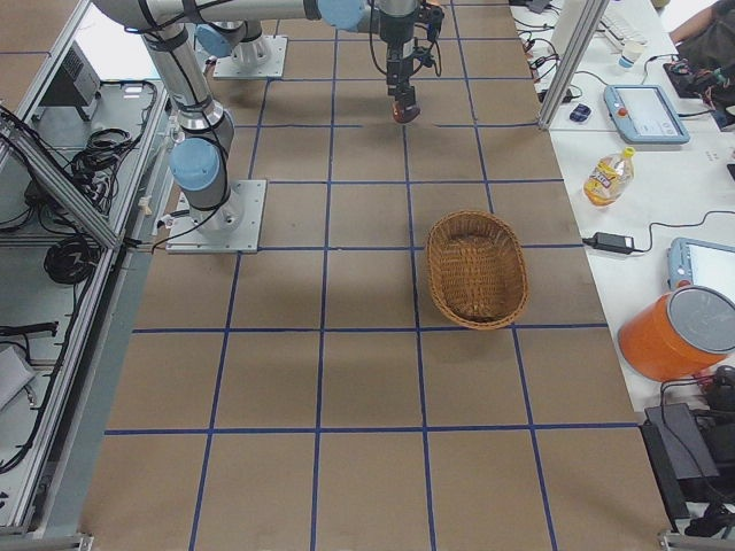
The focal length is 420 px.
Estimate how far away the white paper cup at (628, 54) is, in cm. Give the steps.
Edge pixels: (622, 66), (635, 42)
Physical size ≈ 10.7 cm
Size in pixels = √((635 − 622)² + (66 − 42)²) = 27 px
Distance from the camera = focal length × physical size ÷ size in pixels = 420 × 10.7 ÷ 27 = 166.4 cm
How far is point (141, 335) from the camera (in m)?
1.057
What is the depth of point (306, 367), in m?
1.018
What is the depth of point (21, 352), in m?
1.682
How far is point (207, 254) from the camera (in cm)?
117.8
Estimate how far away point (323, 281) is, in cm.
113.3
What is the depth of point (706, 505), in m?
0.922
